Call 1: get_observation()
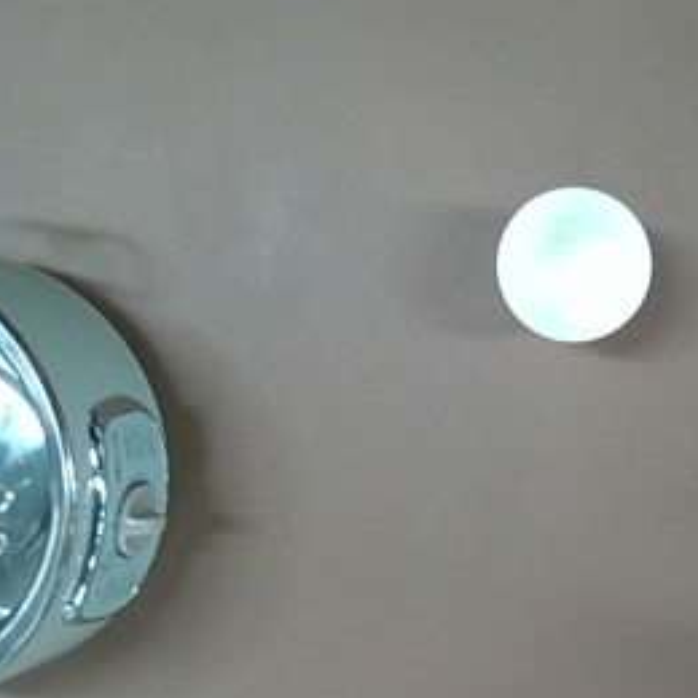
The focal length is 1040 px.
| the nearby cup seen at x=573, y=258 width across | 78mm |
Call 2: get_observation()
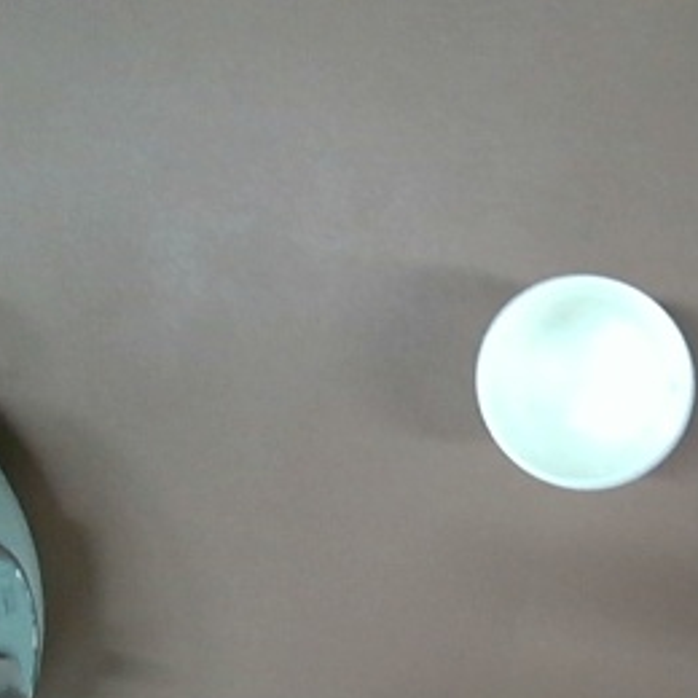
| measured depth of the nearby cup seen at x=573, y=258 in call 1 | 541mm |
